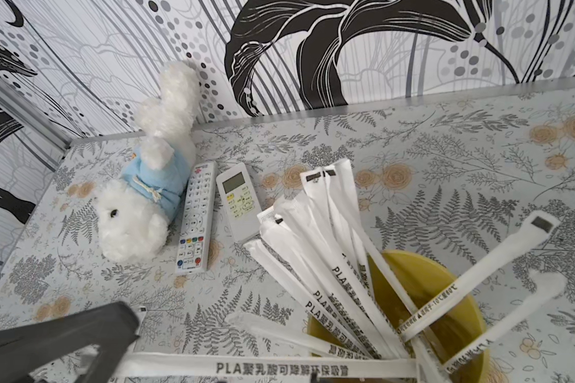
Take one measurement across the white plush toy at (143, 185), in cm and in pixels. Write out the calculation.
Physical span ~ 29.9 cm
Opposite edges: (115, 260), (189, 68)
Span in the image = sqrt((189 - 115)**2 + (260 - 68)**2) = 206 px
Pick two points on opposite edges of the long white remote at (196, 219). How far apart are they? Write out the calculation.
Physical span ~ 17.5 cm
Opposite edges: (191, 272), (202, 163)
Span in the image = sqrt((202 - 191)**2 + (272 - 163)**2) = 110 px
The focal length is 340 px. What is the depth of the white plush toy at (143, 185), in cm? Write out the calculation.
Distance = focal length * physical span / span in the image = 340 * 29.9 / 206 = 49.3 cm
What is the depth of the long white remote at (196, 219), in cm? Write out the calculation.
Distance = focal length * physical span / span in the image = 340 * 17.5 / 110 = 54.1 cm
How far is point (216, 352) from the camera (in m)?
0.436
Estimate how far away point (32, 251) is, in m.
0.679
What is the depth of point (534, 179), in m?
0.394
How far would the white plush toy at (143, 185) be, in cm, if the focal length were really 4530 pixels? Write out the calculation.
Distance = focal length * physical span / span in the image = 4530 * 29.9 / 206 = 657.5 cm
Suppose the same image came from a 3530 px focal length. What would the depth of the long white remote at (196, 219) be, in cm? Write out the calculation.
Distance = focal length * physical span / span in the image = 3530 * 17.5 / 110 = 561.6 cm
